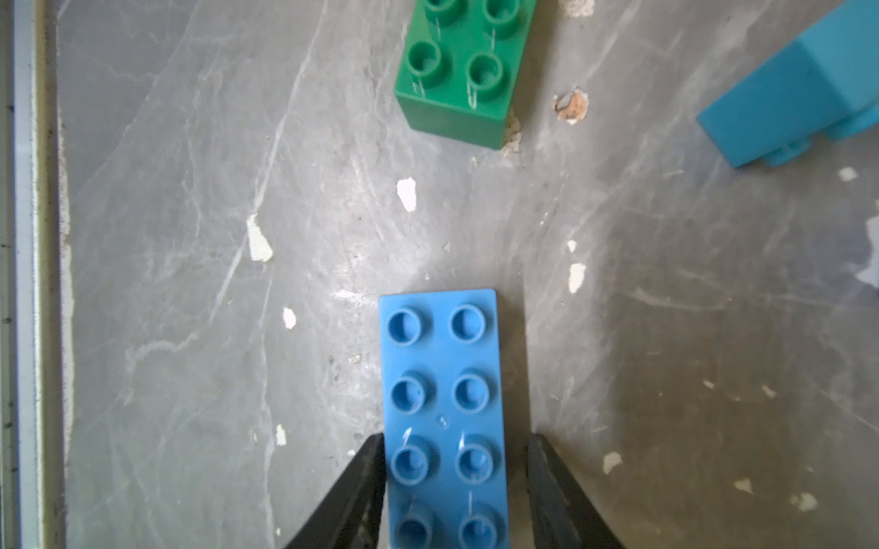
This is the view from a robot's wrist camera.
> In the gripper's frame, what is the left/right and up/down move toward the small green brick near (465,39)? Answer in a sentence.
The gripper should go 0.3 cm right and 10.4 cm up.
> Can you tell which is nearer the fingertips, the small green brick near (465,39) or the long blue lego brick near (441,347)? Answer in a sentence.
It's the long blue lego brick that's closer.
